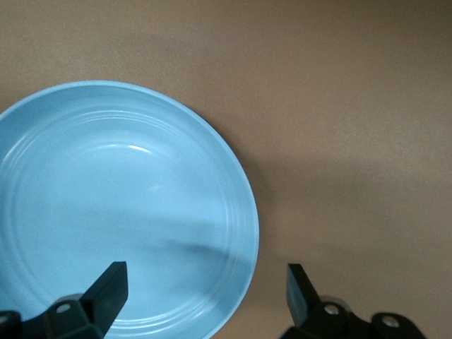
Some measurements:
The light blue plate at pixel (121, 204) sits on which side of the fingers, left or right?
left
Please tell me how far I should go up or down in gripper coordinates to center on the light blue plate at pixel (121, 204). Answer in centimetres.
3.2 cm up
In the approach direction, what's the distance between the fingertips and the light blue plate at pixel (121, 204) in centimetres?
3.3 cm
